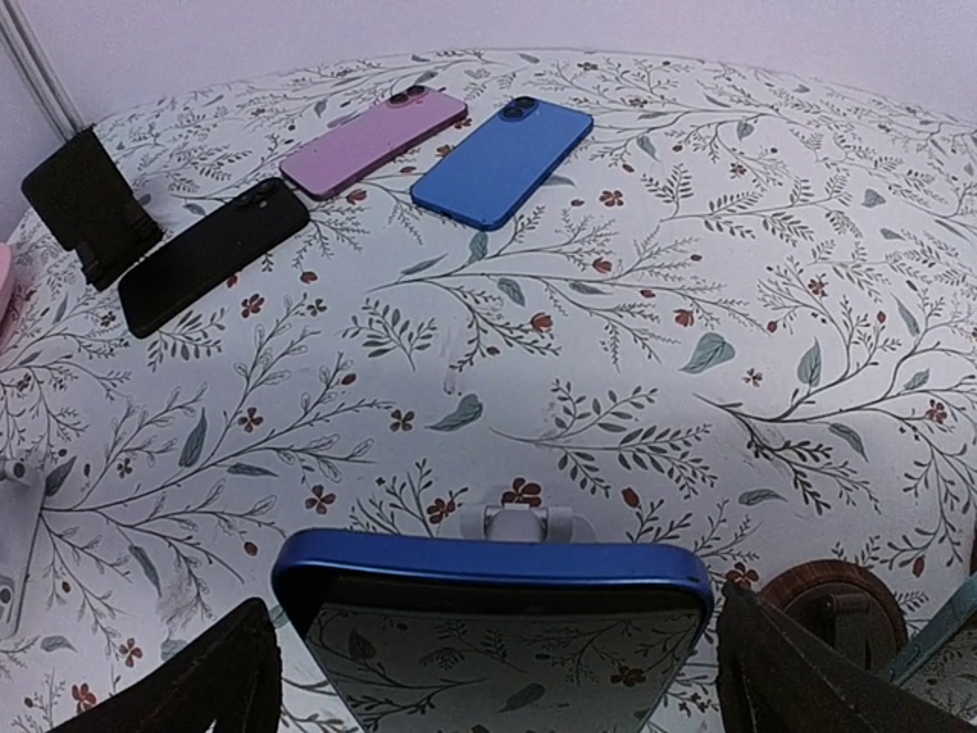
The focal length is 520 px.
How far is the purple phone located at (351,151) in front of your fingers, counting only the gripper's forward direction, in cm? 32.8 centimetres
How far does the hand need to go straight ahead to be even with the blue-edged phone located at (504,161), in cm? 30.0 centimetres
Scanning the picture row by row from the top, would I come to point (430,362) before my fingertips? yes
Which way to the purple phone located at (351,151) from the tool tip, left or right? left
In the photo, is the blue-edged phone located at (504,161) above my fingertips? yes
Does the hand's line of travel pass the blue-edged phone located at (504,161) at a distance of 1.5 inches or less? no
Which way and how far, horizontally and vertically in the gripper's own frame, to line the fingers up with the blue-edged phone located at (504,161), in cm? right by 1.0 centimetres, up by 6.9 centimetres
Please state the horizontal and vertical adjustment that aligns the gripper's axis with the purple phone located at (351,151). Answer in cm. left by 10.3 centimetres, up by 7.8 centimetres
